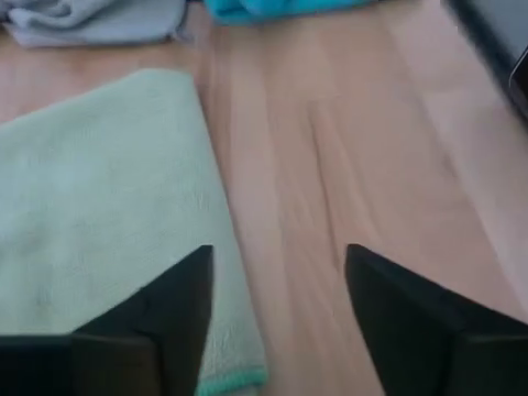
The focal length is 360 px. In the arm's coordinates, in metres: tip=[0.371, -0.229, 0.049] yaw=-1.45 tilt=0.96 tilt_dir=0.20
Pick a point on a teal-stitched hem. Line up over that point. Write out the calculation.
Teal-stitched hem: at (252, 377)
Going straight down, the gripper lands at: (286, 317)
Offset right in the image: about -0.015 m
Offset up in the image: about -0.023 m
Image right, in the arm's axes = (cos(yaw), sin(yaw)) = (cos(-1.45), sin(-1.45)) = (0.121, -0.993)
Image up, in the arm's axes = (-sin(yaw), cos(yaw)) = (0.993, 0.121)
Move = offset right * image right + offset up * image up = -0.015 * (0.121, -0.993) + (-0.023) * (0.993, 0.121) = (-0.025, 0.012) m
Goal = tip + move = (0.371, -0.229) + (-0.025, 0.012) = (0.346, -0.217) m
Distance to move = sqrt((-0.025)^2 + 0.012^2) = 0.028 m
Lined up already (within 0.02 m)? 0.028 >= 0.02, so no
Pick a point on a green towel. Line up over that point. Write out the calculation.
Green towel: at (64, 205)
Going straight down, the gripper lands at: (286, 317)
Offset right in the image: about -0.127 m
Offset up in the image: about 0.071 m
Image right, in the arm's axes = (cos(yaw), sin(yaw)) = (cos(-1.45), sin(-1.45)) = (0.121, -0.993)
Image up, in the arm's axes = (-sin(yaw), cos(yaw)) = (0.993, 0.121)
Move = offset right * image right + offset up * image up = -0.127 * (0.121, -0.993) + 0.071 * (0.993, 0.121) = (0.055, 0.135) m
Goal = tip + move = (0.371, -0.229) + (0.055, 0.135) = (0.426, -0.094) m
Distance to move = sqrt(0.055^2 + 0.135^2) = 0.146 m
Lined up already (within 0.02 m)? 0.146 >= 0.02, so no
